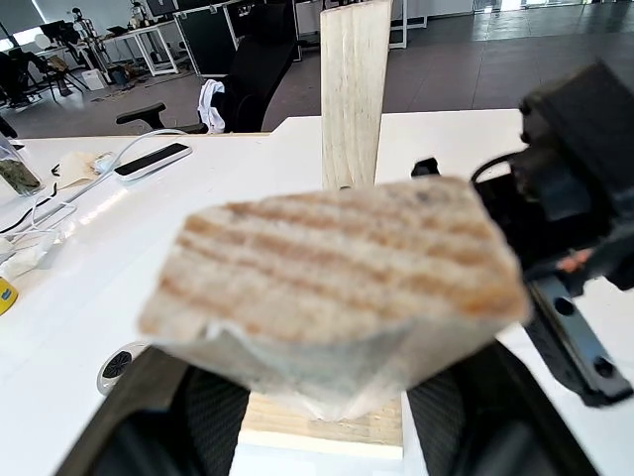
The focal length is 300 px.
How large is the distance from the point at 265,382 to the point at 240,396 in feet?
0.052

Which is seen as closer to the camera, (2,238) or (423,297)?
(423,297)

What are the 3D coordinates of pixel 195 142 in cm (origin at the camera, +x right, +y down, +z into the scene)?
(-24.2, -22.2, 57.0)

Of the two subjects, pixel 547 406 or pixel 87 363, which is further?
pixel 87 363

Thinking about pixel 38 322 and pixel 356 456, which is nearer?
pixel 356 456

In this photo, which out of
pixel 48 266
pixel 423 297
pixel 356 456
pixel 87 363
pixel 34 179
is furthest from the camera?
pixel 34 179

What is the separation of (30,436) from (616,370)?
0.362m

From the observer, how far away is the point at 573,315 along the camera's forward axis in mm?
113

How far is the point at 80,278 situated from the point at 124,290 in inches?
2.61

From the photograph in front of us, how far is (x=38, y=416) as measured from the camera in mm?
234

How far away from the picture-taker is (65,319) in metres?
0.298

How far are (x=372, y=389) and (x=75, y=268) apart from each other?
41.1 centimetres

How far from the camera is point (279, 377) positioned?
6.3 cm

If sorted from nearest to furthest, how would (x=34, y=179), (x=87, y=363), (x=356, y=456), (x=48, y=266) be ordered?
(x=356, y=456) < (x=87, y=363) < (x=48, y=266) < (x=34, y=179)

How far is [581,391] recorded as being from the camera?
111 mm

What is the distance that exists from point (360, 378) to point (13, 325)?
0.404 m

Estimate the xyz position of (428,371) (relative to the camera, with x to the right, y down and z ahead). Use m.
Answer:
(0.022, 0.023, 0.062)

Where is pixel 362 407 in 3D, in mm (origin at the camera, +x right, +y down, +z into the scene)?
(10, 39, 79)

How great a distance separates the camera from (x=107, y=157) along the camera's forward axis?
56.0 centimetres

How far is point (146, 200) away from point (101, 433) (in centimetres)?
46.7

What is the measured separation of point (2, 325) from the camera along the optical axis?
0.993ft

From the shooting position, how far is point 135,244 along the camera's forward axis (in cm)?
36.9

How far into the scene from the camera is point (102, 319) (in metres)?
0.292
